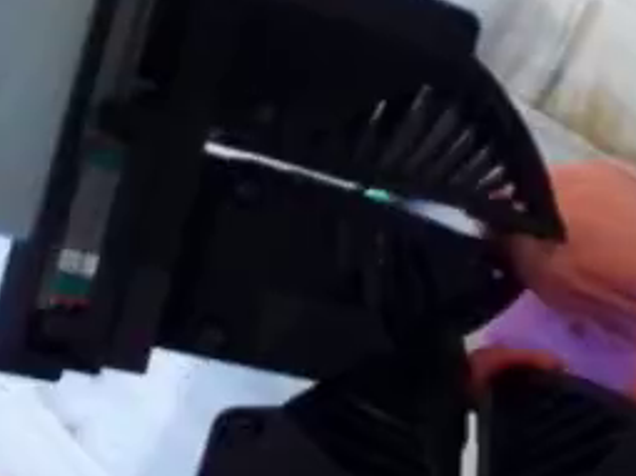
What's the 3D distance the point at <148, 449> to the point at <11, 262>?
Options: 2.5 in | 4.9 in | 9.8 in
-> 9.8 in
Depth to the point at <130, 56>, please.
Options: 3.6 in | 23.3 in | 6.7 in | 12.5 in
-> 6.7 in
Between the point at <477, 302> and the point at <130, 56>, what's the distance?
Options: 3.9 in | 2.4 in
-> 3.9 in
